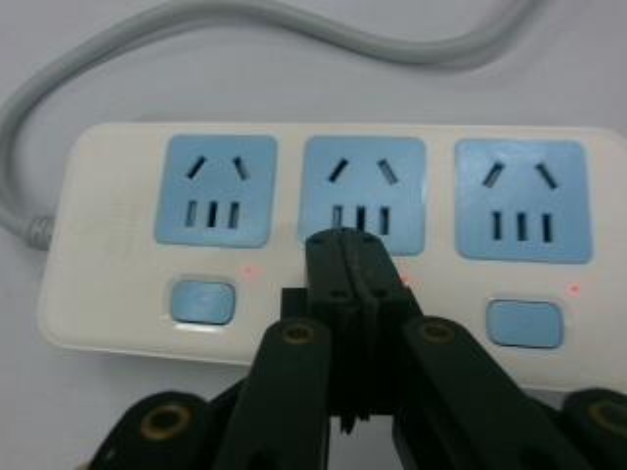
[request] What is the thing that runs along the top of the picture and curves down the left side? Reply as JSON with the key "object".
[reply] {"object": "grey power cord"}
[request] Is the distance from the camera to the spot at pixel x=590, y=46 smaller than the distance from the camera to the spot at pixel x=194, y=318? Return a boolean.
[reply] False
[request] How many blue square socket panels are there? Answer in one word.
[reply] Three
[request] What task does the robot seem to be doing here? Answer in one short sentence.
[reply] The gripper seems to be reaching over the power strip, perhaps to press a button on it.
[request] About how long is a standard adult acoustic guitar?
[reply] A standard acoustic guitar is about one metre long.
